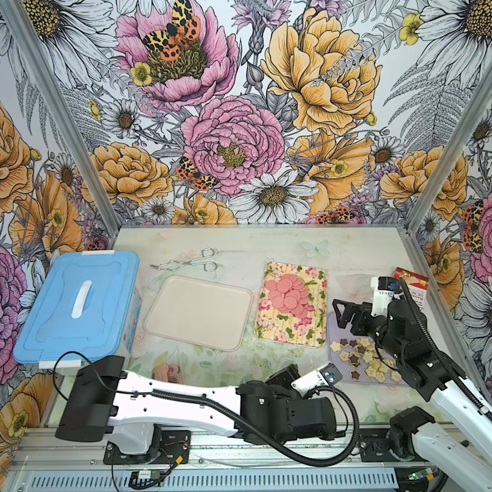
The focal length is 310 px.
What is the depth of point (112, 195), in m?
1.16
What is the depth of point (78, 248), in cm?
102.9
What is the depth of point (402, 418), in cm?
68.0
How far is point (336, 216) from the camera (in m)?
1.26
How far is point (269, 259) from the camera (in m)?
1.14
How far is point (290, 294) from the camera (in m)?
1.02
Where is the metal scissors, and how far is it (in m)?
(206, 254), 1.156 m
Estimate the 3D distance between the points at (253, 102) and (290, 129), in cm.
14.5
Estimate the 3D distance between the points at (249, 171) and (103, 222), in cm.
59.4
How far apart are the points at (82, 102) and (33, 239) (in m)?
0.42
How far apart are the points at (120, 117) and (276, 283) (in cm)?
70.9
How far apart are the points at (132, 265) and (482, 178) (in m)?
1.04
